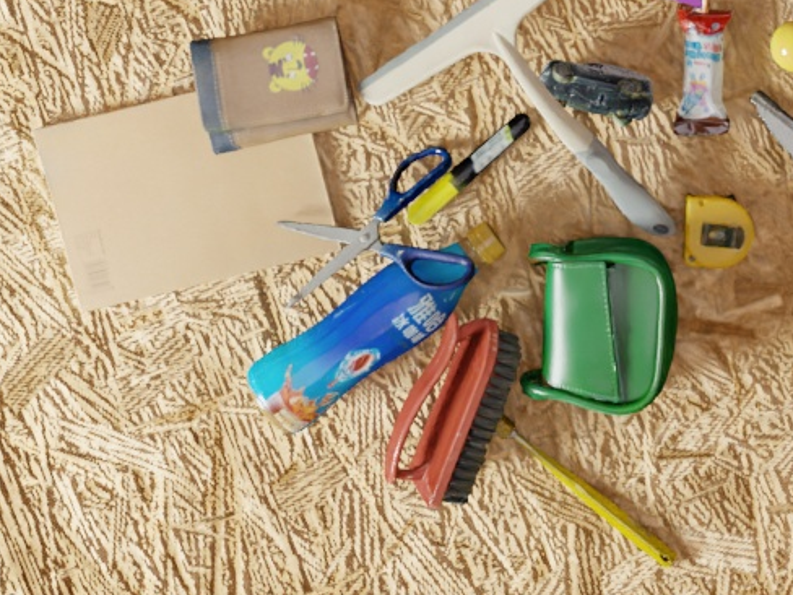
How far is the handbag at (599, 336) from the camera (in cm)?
115.5
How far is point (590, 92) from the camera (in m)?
1.14
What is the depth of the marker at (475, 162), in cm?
117.1
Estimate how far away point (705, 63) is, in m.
1.15
